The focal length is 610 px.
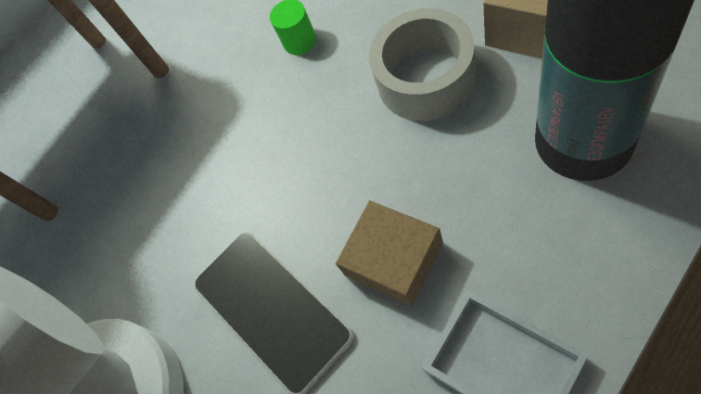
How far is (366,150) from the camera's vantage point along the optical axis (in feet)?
2.003

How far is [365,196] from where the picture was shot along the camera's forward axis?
590 millimetres

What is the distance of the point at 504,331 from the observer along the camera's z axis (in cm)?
50.5

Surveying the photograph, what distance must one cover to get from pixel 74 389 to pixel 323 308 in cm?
20.8

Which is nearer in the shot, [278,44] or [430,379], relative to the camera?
[430,379]

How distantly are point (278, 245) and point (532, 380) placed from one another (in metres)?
0.259

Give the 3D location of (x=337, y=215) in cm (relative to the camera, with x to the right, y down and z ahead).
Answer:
(-1.2, 1.8, 58.8)

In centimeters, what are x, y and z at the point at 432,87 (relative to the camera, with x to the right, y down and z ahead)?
(7.7, -10.2, 56.7)

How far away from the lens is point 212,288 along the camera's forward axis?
57.6 centimetres

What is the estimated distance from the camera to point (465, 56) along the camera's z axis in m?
0.573

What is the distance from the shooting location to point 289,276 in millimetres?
563

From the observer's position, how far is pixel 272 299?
558mm

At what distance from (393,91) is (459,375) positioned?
26.4 cm

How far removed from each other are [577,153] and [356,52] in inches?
10.66

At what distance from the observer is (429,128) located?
60.5 cm

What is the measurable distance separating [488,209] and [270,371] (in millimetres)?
243

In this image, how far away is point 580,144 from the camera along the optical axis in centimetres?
49.2

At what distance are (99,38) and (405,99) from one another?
0.414 m

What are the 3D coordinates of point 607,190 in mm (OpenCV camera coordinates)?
(228, -6, 538)
